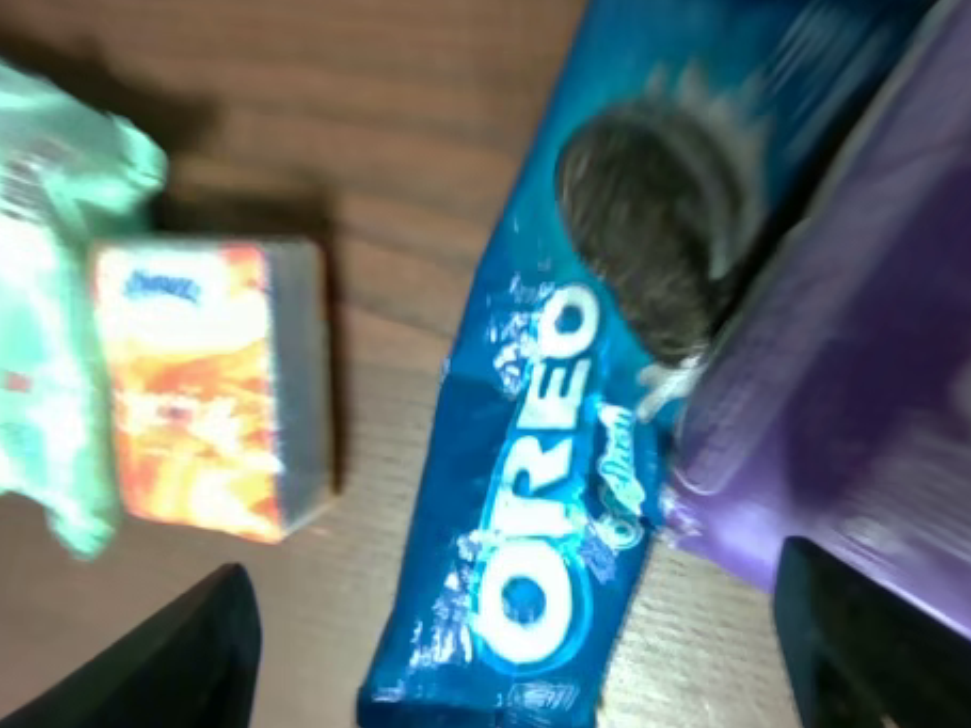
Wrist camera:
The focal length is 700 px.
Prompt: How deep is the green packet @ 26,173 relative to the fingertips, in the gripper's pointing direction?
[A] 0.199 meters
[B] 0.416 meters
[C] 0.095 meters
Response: C

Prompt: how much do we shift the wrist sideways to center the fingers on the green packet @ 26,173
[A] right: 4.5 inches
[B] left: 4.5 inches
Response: B

